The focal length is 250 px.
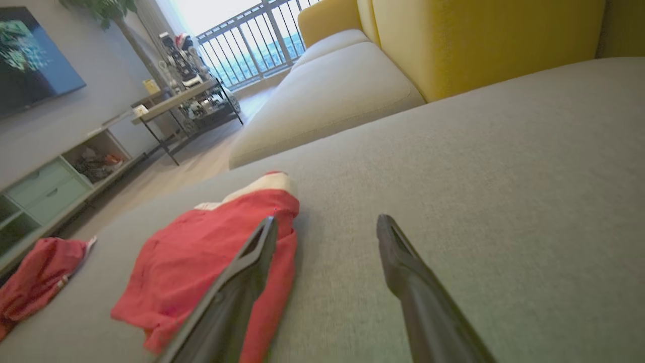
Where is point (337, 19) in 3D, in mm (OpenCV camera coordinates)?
(134, -1438, 2220)

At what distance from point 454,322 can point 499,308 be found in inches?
4.38

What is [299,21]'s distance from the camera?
2340 millimetres

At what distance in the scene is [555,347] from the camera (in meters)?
0.121

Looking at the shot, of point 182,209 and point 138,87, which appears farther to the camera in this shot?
point 138,87

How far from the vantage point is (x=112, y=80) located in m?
2.485

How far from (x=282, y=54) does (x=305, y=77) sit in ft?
8.620

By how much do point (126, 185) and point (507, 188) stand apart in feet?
9.041

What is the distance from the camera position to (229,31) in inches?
126.25

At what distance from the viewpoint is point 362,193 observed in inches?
10.21

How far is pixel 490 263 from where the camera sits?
0.162 meters

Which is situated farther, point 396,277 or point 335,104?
point 335,104

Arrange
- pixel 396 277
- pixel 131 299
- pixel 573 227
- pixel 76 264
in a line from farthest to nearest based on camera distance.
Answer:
pixel 76 264
pixel 131 299
pixel 573 227
pixel 396 277

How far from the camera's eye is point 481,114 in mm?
305

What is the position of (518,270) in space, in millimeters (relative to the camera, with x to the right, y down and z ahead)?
(121, 55, 152)

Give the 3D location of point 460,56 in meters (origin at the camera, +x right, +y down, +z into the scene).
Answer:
(0.259, -0.235, 0.466)

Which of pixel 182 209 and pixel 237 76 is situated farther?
pixel 237 76

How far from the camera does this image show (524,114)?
0.902 feet

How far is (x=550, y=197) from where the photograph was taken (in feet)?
0.593

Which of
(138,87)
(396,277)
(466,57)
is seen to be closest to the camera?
(396,277)

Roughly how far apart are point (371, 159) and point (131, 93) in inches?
130.18

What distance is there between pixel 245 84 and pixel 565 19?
145.98 inches

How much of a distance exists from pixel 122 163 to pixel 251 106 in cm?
137.0
